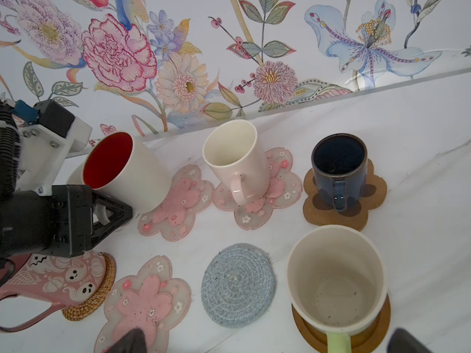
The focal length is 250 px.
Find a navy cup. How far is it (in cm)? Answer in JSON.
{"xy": [339, 162], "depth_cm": 33.5}
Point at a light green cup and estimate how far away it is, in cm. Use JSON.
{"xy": [337, 279], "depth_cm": 29.0}
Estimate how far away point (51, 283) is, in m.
0.344
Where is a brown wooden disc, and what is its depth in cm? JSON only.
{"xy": [375, 337], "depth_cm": 25.9}
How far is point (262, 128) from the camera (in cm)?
48.9
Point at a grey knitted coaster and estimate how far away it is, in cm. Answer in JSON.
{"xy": [238, 284], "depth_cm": 33.7}
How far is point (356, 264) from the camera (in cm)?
25.5
